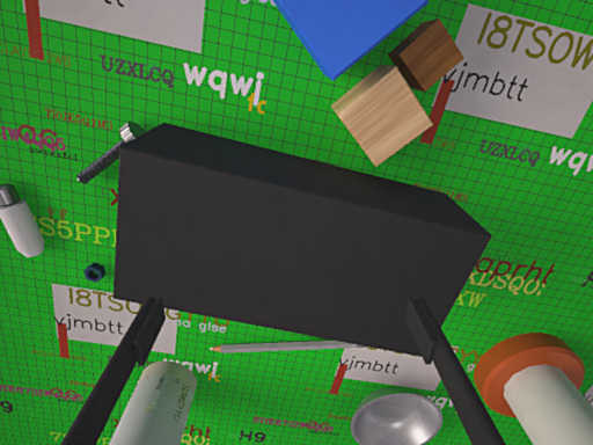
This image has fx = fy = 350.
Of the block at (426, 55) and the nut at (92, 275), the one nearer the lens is the block.
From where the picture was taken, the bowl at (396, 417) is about 35.7 cm away.
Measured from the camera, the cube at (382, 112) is 19.5 cm away.
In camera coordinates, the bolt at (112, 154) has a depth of 22.8 cm.
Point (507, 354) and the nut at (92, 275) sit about 35.5 cm from each other.
